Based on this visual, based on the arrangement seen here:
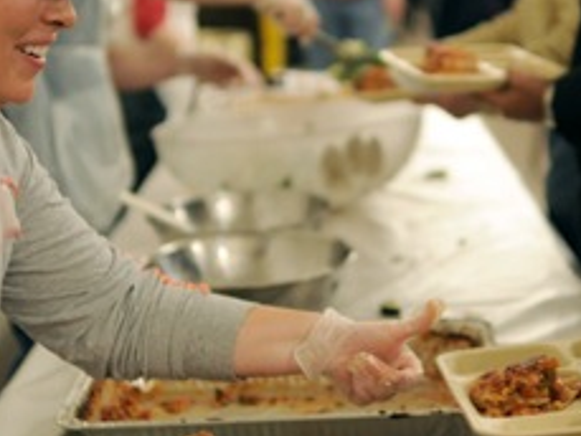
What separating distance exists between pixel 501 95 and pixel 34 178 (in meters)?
1.42

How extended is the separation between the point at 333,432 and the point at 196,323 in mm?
238

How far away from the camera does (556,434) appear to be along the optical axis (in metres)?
1.08

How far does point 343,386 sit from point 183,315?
0.24 meters

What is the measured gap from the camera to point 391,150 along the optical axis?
2846 millimetres

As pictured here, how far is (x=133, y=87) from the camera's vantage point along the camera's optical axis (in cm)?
340

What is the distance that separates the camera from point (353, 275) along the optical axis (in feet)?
7.76

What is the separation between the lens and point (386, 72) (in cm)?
308

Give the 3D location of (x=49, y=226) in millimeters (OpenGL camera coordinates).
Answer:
(-318, -11, -1468)

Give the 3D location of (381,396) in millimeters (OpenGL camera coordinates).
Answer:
(119, -230, -1406)

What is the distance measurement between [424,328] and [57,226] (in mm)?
509

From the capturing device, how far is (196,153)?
2702 millimetres

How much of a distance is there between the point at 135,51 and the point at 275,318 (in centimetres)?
207

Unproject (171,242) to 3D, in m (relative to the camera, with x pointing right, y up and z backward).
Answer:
(-0.24, -0.05, -2.28)

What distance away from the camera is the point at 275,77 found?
414 cm

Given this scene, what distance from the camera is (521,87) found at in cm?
255

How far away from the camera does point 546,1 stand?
305 cm

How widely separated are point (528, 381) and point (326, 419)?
0.31 metres
